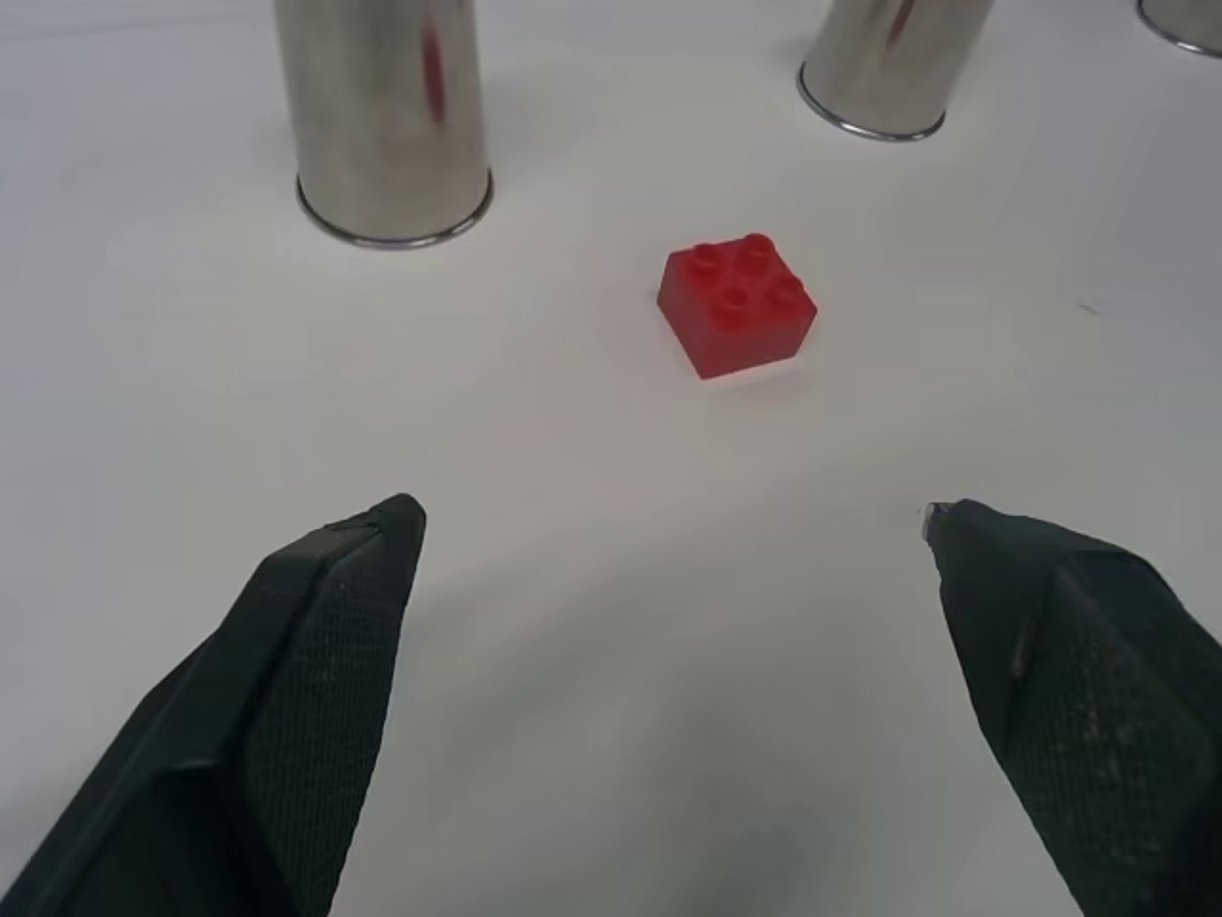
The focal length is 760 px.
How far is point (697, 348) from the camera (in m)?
0.207
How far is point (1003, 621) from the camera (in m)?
0.080
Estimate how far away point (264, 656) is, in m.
0.063
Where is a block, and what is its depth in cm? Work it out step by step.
Position in the image: (739, 302)
Endpoints: (668, 321), (802, 285)
Span in pixels = √((802 - 668)² + (321 - 285)²) = 139 px
Actual span ≈ 3.8 cm
Depth = focal length × actual span / span in pixels = 760 × 3.8 / 139 = 20.8 cm
